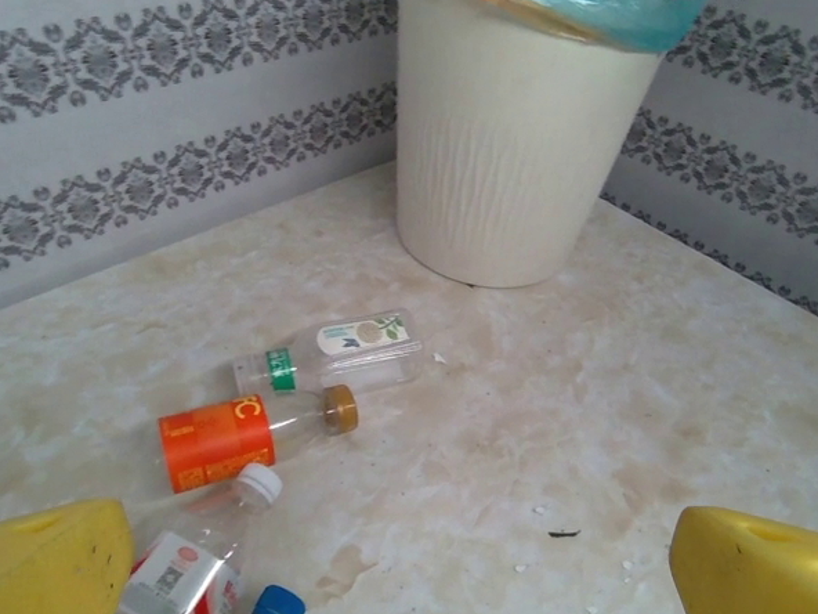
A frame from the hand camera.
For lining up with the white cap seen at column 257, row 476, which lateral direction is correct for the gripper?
left
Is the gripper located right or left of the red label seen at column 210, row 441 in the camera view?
right
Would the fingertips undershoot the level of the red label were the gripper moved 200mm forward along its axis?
yes
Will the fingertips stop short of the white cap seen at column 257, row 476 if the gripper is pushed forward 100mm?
yes
